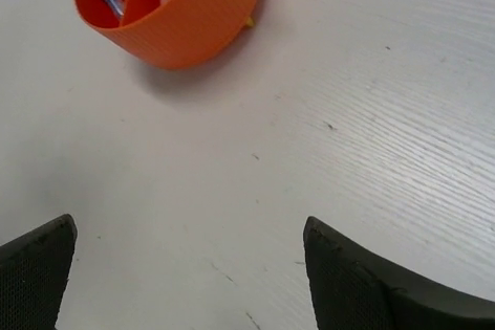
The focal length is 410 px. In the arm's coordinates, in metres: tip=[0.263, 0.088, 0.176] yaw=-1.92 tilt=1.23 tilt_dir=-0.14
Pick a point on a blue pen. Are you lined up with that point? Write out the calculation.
Blue pen: pixel (115, 5)
Spot straight below the gripper: (318, 262)
Error right in the image ~ -0.134 m
Error up in the image ~ 0.213 m
Image right, in the arm's axes = (cos(yaw), sin(yaw)) = (cos(-1.92), sin(-1.92)) = (-0.342, -0.940)
Image up, in the arm's axes = (-sin(yaw), cos(yaw)) = (0.940, -0.342)
Move = error right * image right + error up * image up = -0.134 * (-0.342, -0.940) + 0.213 * (0.940, -0.342) = (0.246, 0.053) m
Target = tip + move = (0.263, 0.088) + (0.246, 0.053) = (0.509, 0.141) m
Distance to move = sqrt(0.246**2 + 0.053**2) = 0.252 m
Lined up (within 0.02 m)? 0.252 >= 0.02, so no
